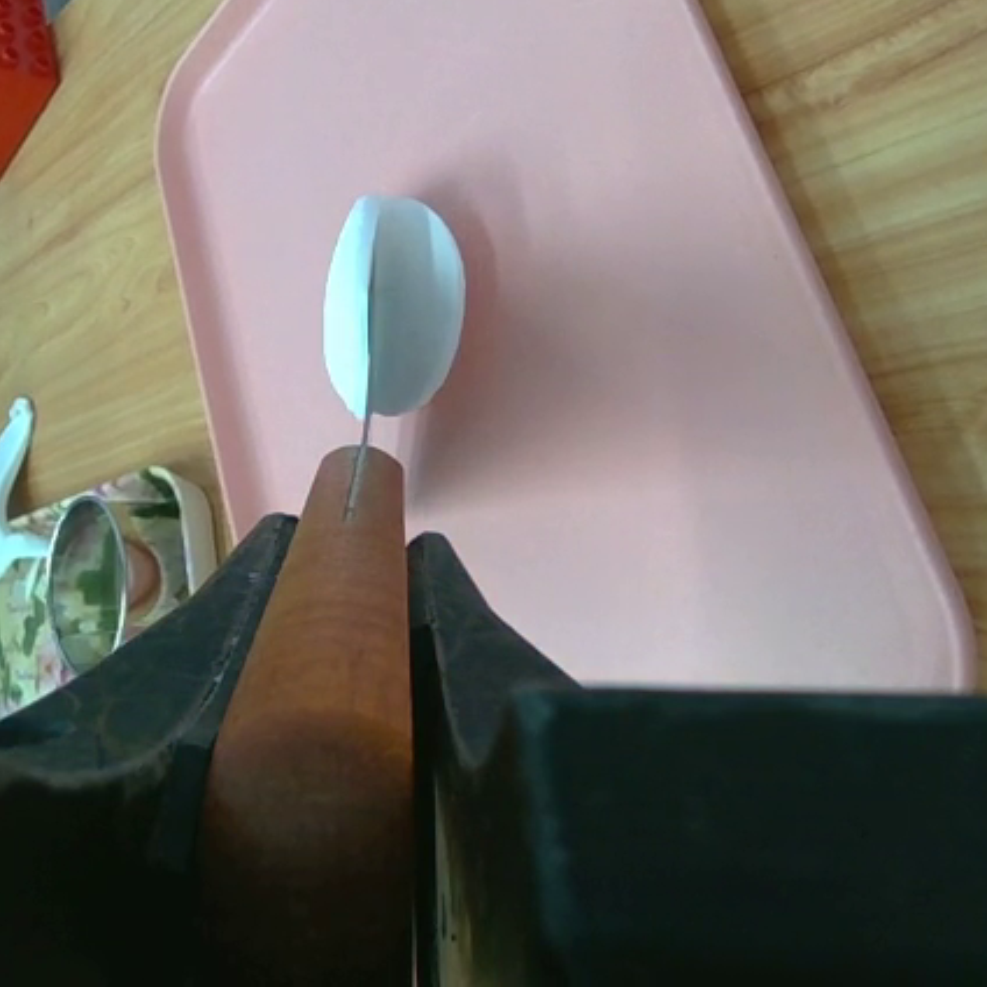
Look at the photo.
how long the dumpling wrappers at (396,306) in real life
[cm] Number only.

5.9

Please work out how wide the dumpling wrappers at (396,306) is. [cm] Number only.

3.9

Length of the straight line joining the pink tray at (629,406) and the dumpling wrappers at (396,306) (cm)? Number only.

6.7

